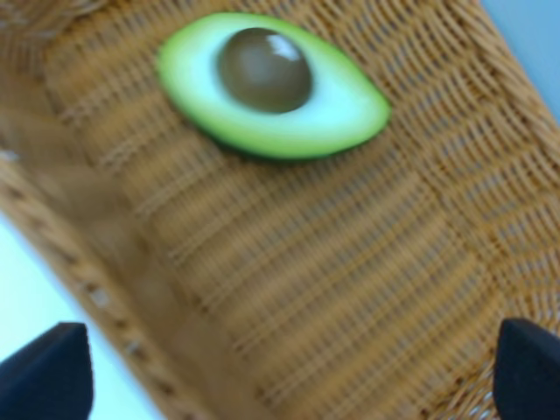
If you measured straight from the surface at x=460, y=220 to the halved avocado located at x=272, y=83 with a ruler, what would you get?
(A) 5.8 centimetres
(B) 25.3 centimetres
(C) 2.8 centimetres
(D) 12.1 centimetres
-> D
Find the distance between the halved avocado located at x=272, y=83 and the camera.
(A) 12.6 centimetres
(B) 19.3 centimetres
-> B
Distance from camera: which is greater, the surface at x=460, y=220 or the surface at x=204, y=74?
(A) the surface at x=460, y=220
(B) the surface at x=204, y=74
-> A
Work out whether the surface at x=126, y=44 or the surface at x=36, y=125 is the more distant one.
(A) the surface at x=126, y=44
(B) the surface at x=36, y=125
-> A
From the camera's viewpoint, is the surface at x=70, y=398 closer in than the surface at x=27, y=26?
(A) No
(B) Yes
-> B
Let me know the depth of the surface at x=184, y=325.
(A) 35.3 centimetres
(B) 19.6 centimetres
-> B
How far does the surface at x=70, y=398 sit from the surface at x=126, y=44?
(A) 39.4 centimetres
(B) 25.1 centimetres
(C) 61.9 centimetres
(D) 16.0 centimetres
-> D
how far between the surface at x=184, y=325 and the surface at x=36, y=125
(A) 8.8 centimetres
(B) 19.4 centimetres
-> A
